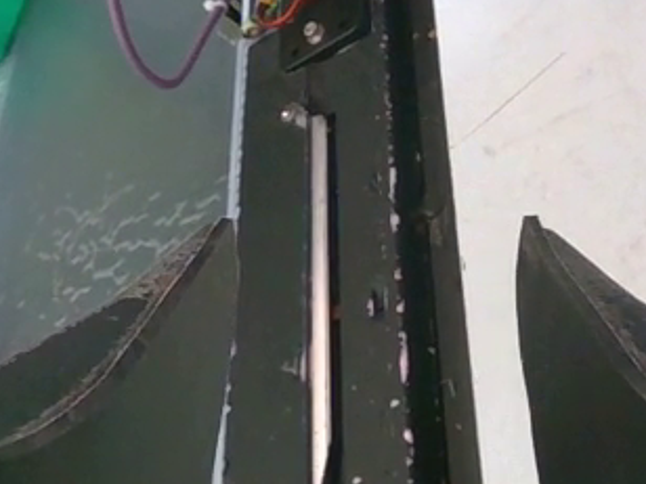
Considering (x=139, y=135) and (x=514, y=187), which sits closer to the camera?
(x=514, y=187)

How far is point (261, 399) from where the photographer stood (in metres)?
0.489

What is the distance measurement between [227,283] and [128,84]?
0.620 m

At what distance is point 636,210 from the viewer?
14.85 inches

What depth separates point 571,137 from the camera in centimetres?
41.4

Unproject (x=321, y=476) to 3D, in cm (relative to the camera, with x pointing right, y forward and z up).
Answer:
(0.0, 44.2, -10.9)

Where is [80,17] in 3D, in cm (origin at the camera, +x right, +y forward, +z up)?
(-22.6, 84.6, 21.1)

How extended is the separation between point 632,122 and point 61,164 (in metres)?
0.506

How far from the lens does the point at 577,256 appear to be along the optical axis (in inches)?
4.83

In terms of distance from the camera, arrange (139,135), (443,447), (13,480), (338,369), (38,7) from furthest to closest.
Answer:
(38,7), (139,135), (338,369), (443,447), (13,480)

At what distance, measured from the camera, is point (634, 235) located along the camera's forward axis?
1.227 feet

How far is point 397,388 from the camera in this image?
0.432 meters

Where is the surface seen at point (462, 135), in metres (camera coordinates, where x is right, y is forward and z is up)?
(0.073, 0.463, 0.056)

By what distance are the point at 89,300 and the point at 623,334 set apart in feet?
1.906

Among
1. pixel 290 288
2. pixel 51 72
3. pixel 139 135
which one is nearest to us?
pixel 290 288

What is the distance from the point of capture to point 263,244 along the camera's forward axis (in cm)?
53.4

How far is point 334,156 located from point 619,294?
0.423 m

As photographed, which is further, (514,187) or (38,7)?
(38,7)

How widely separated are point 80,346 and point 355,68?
45.8 cm

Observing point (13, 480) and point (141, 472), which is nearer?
point (13, 480)

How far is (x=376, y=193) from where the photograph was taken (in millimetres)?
488

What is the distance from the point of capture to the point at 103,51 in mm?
786
